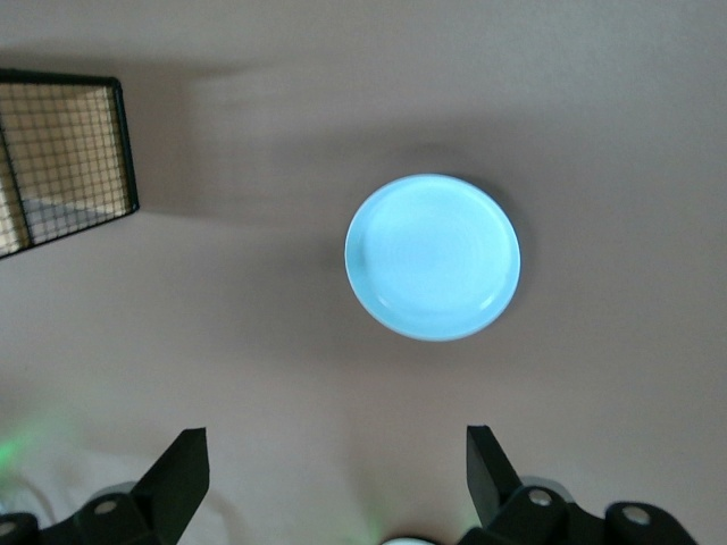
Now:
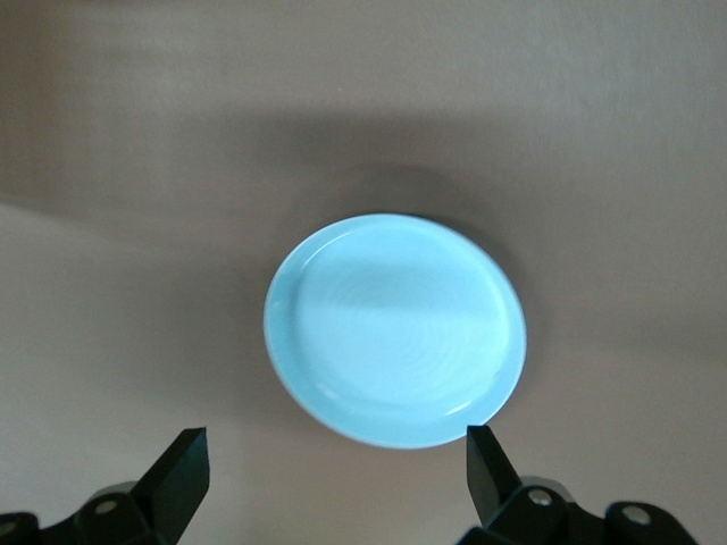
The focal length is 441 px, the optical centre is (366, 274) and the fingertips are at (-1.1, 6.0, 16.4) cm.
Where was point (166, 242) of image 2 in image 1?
[271, 222]
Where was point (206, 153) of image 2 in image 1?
[293, 158]
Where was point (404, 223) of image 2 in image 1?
[433, 181]
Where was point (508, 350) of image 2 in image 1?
[510, 260]
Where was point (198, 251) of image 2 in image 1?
[294, 224]
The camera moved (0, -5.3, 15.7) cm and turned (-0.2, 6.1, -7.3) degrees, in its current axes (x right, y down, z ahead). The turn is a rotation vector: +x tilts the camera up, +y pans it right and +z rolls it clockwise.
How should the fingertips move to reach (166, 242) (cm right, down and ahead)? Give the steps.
In image 1: (271, 222)
Lens distortion: small
Corrected for the turn = (271, 222) rotated by (0.2, -6.1, 7.3) degrees = (228, 204)
Parallax in x = 228 - 166 = 62 px
Pixels from centre = 228 - 366 = -138 px
Depth = (focal length × move right - pixels from centre × move ahead) / parallax = (441 × 0 - (-138) × 15.7) / 62 = (0 - (-2166.6)) / 62 = 2166.6 / 62 = 34.9 cm
Right of the camera = (x - centre x) × depth / focal length = (166 - 366) × 34.9 / 441 = -15.8 cm
Down from the camera = (y - centre y) × depth / focal length = (242 - 274) × 34.9 / 441 = -2.5 cm
Offset = (right, down, depth) - fingertips = (-15.8, -2.5, 34.9) - (-1.1, 6.0, 16.4) = (-14.7, -8.5, 18.5) cm
Is that point where the fingertips would close? no
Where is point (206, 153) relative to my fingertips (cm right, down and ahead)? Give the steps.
In image 1: (293, 158)
Lens distortion: small
Corrected for the turn = (293, 158) rotated by (0.2, -6.1, 7.3) degrees = (260, 142)
Parallax in x = 260 - 206 = 54 px
Pixels from centre = 260 - 366 = -106 px
Depth = (focal length × move right - pixels from centre × move ahead) / parallax = (441 × 0 - (-106) × 15.7) / 54 = (0 - (-1664.2)) / 54 = 1664.2 / 54 = 30.8 cm
Right of the camera = (x - centre x) × depth / focal length = (206 - 366) × 30.8 / 441 = -11.2 cm
Down from the camera = (y - centre y) × depth / focal length = (153 - 274) × 30.8 / 441 = -8.5 cm
Offset = (right, down, depth) - fingertips = (-11.2, -8.5, 30.8) - (-1.1, 6.0, 16.4) = (-10.1, -14.5, 14.4) cm
Is that point where the fingertips would close? no
